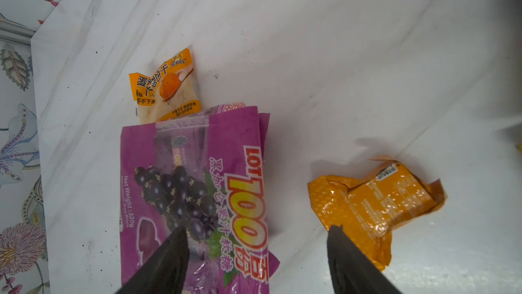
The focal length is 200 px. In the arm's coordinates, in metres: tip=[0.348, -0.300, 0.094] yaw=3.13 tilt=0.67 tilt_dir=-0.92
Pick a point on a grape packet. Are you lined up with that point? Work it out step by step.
Grape packet: at (193, 183)
Spot straight below the gripper: (299, 193)
Gap right in the image ≈ -0.064 m
Gap up in the image ≈ 0.014 m
Image right, in the arm's axes = (cos(yaw), sin(yaw)) = (cos(3.13), sin(3.13)) = (-1.000, 0.012)
Image up, in the arm's axes = (-sin(yaw), cos(yaw)) = (-0.012, -1.000)
Move = gap right × image right + gap up × image up = -0.064 × (-1.000, 0.012) + 0.014 × (-0.012, -1.000) = (0.064, -0.015) m
Goal = tip + move = (0.348, -0.300) + (0.064, -0.015) = (0.412, -0.315) m
Distance to move = √(0.064² + (-0.015)²) = 0.066 m
Lined up (within 0.02 m)? 0.066 ≥ 0.02, so no
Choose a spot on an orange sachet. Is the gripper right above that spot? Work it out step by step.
Orange sachet: at (375, 198)
Spot straight below the gripper: (299, 193)
Gap right in the image ≈ 0.056 m
Gap up in the image ≈ 0.006 m, after correcting for the viewing angle (in raw pixels, the point is below the landing spot)
Image right, in the arm's axes = (cos(yaw), sin(yaw)) = (cos(3.13), sin(3.13)) = (-1.000, 0.012)
Image up, in the arm's axes = (-sin(yaw), cos(yaw)) = (-0.012, -1.000)
Move = gap right × image right + gap up × image up = 0.056 × (-1.000, 0.012) + 0.006 × (-0.012, -1.000) = (-0.056, -0.005) m
Goal = tip + move = (0.348, -0.300) + (-0.056, -0.005) = (0.292, -0.305) m
Distance to move = √((-0.056)² + (-0.005)²) = 0.056 m
Lined up (within 0.02 m)? 0.056 ≥ 0.02, so no
